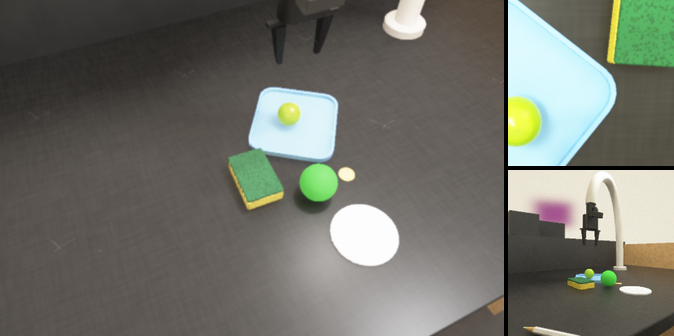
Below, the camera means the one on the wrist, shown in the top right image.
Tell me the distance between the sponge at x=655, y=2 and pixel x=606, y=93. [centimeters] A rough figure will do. Around 8 cm, point to point.
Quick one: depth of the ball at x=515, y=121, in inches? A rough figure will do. It's about 8 in away.
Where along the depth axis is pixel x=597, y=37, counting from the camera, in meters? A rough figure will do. Its depth is about 0.27 m.
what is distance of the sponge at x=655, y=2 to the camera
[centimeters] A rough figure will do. Somewhere near 25 cm.
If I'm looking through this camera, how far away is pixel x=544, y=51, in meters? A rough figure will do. Approximately 0.25 m.
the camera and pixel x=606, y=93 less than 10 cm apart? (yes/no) no
